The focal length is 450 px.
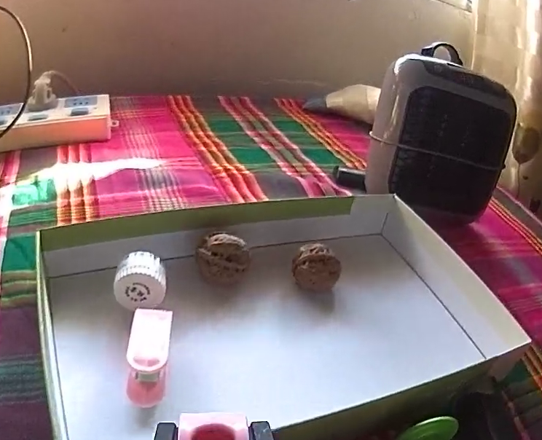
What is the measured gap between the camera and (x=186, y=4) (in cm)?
54.9

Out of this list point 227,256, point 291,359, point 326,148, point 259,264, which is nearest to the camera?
point 291,359

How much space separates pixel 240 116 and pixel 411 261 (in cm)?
28.7

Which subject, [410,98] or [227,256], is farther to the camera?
[410,98]

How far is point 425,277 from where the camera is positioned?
295mm

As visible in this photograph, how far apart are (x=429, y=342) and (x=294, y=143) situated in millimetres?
276

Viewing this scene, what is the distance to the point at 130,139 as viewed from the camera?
420 mm

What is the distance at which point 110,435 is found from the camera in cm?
16.2

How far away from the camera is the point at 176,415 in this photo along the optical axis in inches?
6.98

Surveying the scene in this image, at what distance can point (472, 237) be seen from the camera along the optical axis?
0.375 metres

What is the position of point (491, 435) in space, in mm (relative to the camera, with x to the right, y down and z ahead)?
(108, 93, 176)

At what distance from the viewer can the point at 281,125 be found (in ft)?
1.677

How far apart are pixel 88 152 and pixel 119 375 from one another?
250 mm

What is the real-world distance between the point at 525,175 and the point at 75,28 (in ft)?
1.996

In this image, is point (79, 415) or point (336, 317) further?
point (336, 317)

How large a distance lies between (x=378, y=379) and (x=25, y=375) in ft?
0.582

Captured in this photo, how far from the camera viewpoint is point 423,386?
0.574 ft

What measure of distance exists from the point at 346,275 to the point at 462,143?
0.153 meters

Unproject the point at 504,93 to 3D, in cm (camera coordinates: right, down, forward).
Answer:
(18.8, -11.1, 32.0)

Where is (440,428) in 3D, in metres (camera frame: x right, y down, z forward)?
(0.075, 0.084, 0.166)

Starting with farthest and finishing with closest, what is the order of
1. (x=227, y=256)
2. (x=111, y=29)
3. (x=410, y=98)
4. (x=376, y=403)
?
(x=111, y=29)
(x=410, y=98)
(x=227, y=256)
(x=376, y=403)

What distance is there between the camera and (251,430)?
104 millimetres

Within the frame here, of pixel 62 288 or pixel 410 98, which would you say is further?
pixel 410 98
